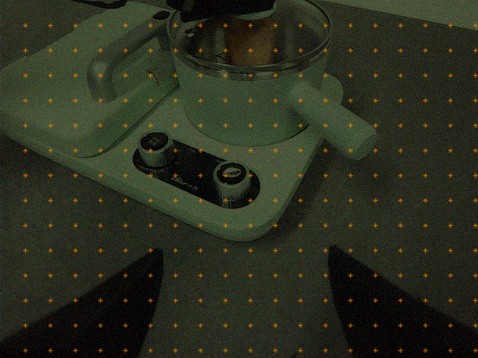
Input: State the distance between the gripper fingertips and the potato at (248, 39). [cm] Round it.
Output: 25 cm.
